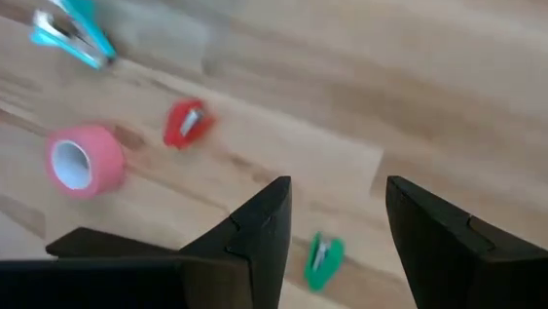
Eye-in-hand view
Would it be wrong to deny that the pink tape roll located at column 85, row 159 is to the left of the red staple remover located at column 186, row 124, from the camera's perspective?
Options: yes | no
yes
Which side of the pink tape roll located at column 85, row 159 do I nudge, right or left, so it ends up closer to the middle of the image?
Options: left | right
left
